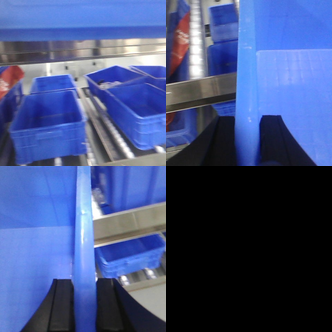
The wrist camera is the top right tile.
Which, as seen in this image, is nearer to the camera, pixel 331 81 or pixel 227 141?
pixel 227 141

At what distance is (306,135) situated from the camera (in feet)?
0.886

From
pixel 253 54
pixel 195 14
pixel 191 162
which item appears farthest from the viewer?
pixel 195 14

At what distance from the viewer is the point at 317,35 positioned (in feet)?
1.004

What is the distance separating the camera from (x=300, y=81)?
0.308 metres

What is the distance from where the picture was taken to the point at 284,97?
0.298 metres

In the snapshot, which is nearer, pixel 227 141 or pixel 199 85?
pixel 227 141

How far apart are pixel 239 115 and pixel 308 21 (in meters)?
0.231

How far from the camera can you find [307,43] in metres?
0.321

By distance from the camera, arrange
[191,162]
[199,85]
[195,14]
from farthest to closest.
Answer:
[195,14]
[199,85]
[191,162]

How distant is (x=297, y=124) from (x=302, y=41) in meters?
0.145

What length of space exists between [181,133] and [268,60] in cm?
49.4

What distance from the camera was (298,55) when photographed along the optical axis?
1.089 ft

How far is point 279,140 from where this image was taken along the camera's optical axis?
88 mm

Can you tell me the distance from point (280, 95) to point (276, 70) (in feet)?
0.158

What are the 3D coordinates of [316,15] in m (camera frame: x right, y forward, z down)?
(0.103, 0.271, -0.103)

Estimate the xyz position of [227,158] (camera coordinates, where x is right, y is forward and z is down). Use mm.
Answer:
(-10, 80, 34)

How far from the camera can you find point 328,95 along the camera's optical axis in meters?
0.294

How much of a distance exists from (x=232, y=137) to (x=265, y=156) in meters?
0.023

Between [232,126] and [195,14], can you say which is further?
[195,14]

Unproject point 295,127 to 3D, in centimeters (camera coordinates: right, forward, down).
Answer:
(7.1, 27.7, 6.8)

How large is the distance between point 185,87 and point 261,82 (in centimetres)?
17.0

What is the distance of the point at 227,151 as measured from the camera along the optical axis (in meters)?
0.084
